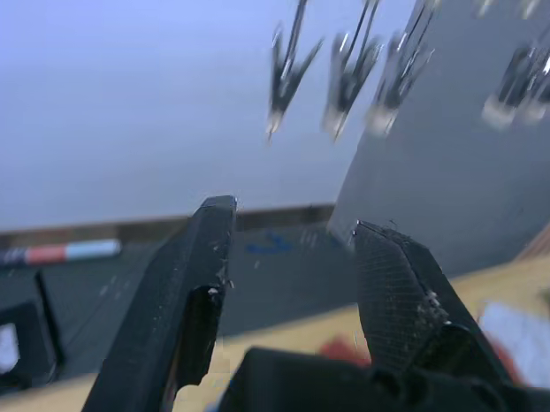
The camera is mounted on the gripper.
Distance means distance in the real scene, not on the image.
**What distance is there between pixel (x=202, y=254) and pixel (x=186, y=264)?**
0.4 centimeters

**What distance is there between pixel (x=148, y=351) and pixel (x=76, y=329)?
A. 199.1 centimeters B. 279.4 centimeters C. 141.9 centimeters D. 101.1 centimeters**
D. 101.1 centimeters

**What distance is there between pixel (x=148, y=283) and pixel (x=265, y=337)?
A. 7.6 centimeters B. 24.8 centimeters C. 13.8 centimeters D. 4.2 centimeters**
B. 24.8 centimeters

